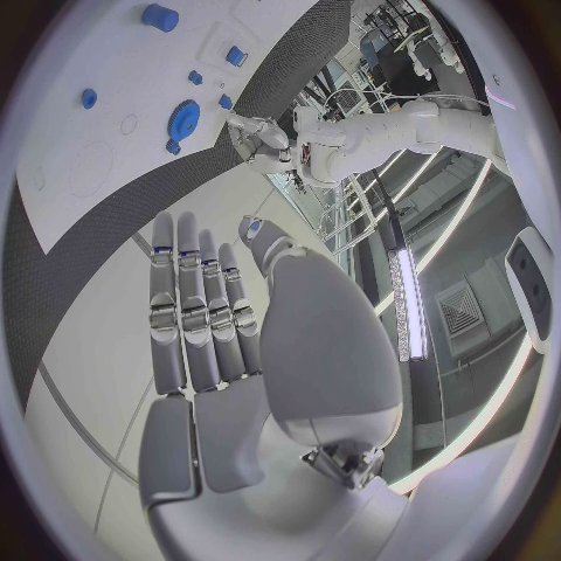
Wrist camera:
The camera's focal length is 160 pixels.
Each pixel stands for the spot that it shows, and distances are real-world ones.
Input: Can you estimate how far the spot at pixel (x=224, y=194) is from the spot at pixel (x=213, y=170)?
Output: 85.7 centimetres
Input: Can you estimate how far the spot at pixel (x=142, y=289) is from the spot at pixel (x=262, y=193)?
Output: 121.6 centimetres
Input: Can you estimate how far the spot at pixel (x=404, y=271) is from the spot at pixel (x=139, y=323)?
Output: 158.1 centimetres
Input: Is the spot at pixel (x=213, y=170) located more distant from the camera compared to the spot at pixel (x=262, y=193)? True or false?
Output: False
